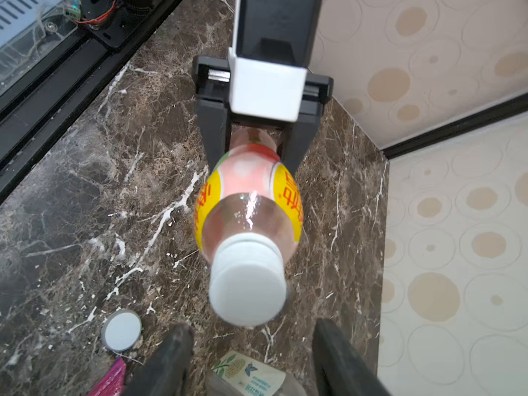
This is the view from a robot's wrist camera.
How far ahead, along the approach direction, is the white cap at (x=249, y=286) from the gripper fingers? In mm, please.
7 mm
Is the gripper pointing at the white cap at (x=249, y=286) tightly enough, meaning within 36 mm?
yes
